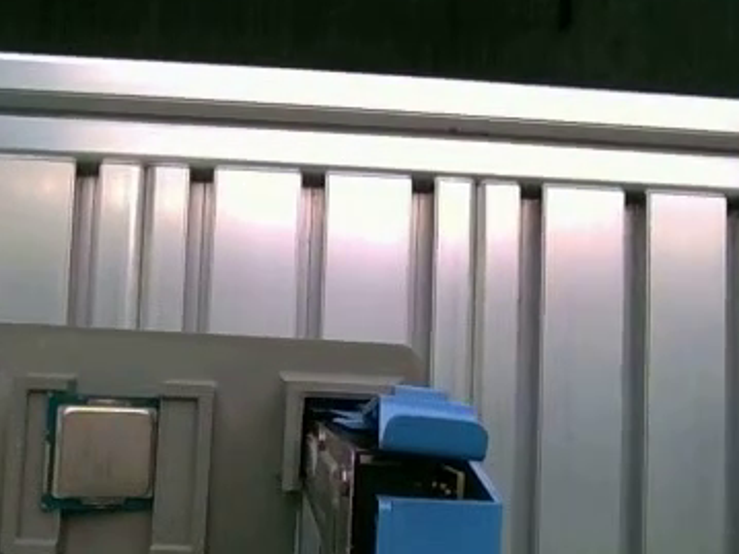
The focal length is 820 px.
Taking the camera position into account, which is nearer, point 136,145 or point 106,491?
point 106,491

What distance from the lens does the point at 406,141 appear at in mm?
298

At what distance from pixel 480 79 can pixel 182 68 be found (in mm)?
912

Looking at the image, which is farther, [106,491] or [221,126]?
[221,126]

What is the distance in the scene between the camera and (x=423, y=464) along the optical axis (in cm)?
13.2

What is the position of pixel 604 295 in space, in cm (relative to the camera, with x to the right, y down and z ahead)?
(8.5, 0.7, 30.0)

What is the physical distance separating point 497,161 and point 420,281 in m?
0.052

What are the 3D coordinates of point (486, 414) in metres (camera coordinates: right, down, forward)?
(0.042, 0.049, 0.288)

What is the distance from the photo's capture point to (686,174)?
30.9 cm

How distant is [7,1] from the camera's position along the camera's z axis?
1.094 meters

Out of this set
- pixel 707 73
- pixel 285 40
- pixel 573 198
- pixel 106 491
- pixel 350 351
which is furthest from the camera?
pixel 707 73

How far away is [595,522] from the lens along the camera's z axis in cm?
28.9

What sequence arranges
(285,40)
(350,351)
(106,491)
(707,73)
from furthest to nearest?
(707,73)
(285,40)
(350,351)
(106,491)

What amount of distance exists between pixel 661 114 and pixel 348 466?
228 mm

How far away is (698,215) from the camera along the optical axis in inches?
12.13

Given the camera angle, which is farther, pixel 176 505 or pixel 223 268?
pixel 223 268

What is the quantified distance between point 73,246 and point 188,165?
0.049m

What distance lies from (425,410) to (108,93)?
205 mm

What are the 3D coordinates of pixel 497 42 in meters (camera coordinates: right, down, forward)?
(0.176, -0.324, 1.164)

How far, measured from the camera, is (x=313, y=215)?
29.5 cm

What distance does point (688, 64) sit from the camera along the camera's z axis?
1199 mm

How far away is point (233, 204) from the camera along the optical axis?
0.288m

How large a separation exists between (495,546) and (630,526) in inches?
7.34
